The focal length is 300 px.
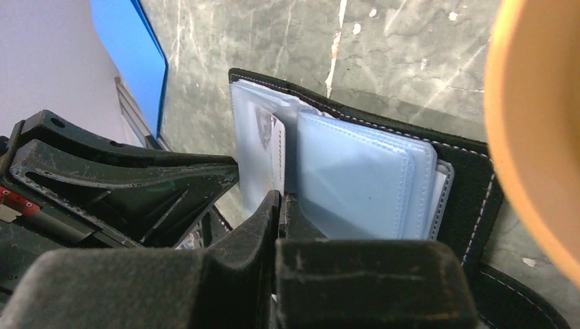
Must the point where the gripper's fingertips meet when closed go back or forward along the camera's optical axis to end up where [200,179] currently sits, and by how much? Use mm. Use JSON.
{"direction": "forward", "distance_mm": 50}

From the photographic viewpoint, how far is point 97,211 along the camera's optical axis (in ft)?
0.54

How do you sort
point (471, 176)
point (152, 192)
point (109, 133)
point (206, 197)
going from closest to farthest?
point (471, 176) → point (152, 192) → point (206, 197) → point (109, 133)

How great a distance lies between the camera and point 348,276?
0.105 ft

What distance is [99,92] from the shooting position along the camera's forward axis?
1.787ft

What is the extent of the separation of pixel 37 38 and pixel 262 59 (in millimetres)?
492

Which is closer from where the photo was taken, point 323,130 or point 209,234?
point 323,130

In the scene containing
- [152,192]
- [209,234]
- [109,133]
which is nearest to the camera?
[152,192]

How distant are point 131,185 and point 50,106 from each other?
48.8 centimetres

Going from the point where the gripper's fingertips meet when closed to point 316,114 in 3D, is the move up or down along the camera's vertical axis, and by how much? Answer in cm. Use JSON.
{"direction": "up", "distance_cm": 4.0}

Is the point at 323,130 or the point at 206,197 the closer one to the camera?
the point at 323,130

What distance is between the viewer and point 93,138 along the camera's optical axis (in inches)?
7.20

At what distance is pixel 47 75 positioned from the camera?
484 mm

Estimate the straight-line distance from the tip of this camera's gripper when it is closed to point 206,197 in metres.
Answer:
0.08

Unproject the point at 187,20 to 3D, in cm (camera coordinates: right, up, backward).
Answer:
(-8.4, 11.1, -23.1)

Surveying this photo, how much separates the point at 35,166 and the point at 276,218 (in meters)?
0.12

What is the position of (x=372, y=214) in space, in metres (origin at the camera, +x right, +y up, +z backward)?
(0.030, -0.020, -0.116)

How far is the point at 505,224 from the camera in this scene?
0.09 meters

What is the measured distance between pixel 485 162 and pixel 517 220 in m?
0.02

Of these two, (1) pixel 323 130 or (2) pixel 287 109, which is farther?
(2) pixel 287 109

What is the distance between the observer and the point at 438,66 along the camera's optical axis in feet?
0.30

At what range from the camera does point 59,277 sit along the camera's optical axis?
0.104ft

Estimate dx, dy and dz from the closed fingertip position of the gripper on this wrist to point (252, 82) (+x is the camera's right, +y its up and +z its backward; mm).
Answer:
(-19, 65, -24)

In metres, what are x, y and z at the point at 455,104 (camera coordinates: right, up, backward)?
(0.050, 0.018, -0.092)

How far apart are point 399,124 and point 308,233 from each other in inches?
1.96

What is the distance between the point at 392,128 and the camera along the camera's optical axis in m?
0.11

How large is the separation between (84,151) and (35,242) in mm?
55
